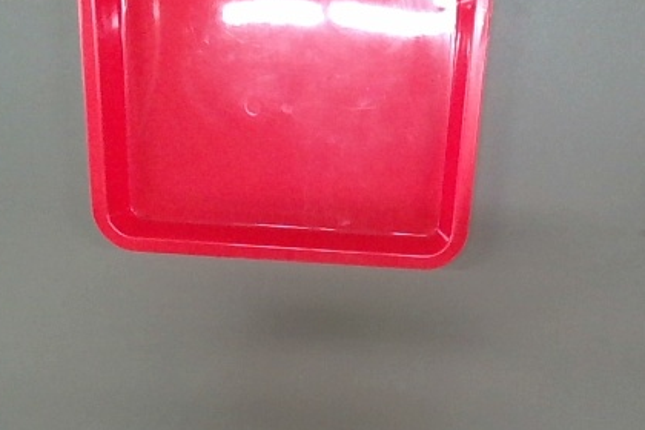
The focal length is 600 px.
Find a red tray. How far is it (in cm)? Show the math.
Location: (286, 105)
Edges: (85, 85), (480, 113)
Size in the image = sqrt((480 - 85)^2 + (113 - 85)^2) = 396 px
Actual size ≈ 33.2 cm
Depth = focal length * actual size / size in the image = 600 * 33.2 / 396 = 50.3 cm
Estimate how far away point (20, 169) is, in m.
0.541
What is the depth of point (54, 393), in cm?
60.5
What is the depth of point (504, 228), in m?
0.557
